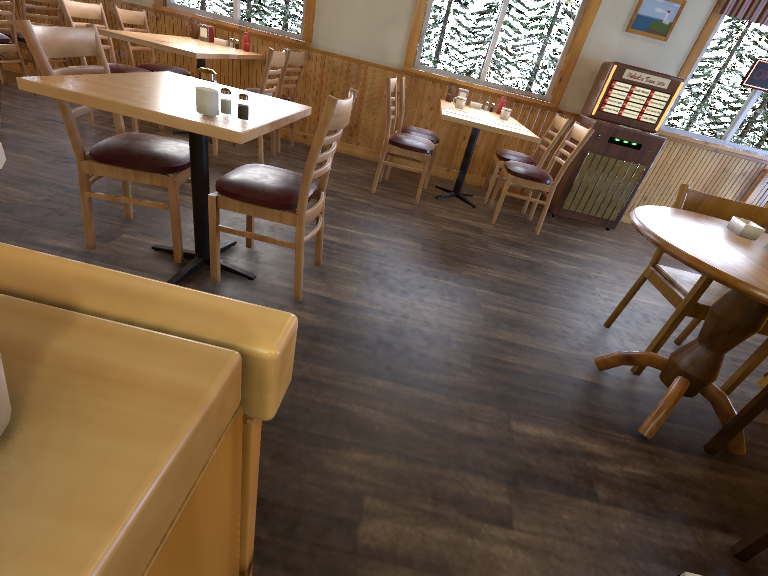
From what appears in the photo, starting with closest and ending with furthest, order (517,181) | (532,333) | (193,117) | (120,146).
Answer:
(193,117) → (120,146) → (532,333) → (517,181)

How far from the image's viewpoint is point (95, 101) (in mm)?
1162

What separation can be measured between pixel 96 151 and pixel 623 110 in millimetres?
3980

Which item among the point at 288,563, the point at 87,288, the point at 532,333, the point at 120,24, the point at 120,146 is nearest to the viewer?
the point at 87,288

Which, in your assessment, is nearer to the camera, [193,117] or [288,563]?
[288,563]

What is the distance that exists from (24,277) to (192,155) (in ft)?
5.20

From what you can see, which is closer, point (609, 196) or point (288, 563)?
point (288, 563)

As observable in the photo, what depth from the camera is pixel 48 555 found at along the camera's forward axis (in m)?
0.11

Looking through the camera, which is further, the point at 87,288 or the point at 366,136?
the point at 366,136

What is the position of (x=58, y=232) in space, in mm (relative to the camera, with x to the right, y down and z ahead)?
(-1568, -267, 1847)

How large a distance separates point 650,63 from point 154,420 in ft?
15.52

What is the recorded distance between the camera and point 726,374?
203.5cm

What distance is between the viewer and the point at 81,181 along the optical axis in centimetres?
162.7

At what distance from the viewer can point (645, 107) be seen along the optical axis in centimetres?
343.2

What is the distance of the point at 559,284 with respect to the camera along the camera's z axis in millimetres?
2546

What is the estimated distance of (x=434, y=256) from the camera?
250.5cm

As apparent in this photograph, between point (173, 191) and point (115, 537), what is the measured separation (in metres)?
1.81

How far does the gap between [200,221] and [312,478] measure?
122.2 cm

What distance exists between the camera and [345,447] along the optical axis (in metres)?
1.20

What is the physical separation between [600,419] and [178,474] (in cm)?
175.0

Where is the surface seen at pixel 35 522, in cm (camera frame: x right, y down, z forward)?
(-10.6, 7.1, 11.6)

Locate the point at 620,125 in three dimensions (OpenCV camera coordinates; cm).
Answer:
(210.7, -144.8, 341.5)

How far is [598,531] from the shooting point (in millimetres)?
1141
